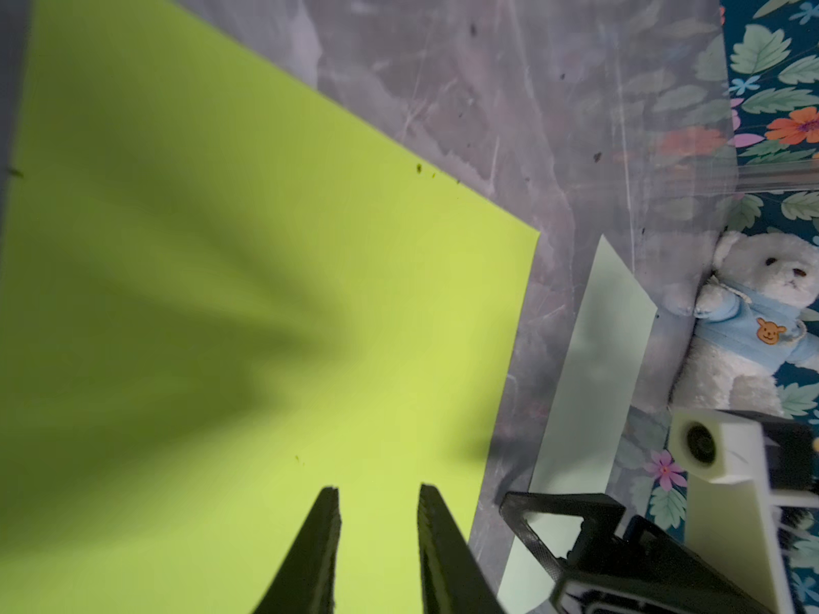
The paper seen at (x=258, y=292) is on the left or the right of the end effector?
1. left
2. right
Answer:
1. left
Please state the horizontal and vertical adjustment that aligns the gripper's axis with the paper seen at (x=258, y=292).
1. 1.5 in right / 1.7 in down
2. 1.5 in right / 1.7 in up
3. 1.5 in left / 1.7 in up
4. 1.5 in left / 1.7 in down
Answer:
3. 1.5 in left / 1.7 in up
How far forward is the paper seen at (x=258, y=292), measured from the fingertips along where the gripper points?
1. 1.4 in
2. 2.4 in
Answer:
1. 1.4 in
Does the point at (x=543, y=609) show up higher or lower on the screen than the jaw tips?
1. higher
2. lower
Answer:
2. lower
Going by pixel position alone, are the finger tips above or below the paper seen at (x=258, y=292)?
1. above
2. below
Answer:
2. below
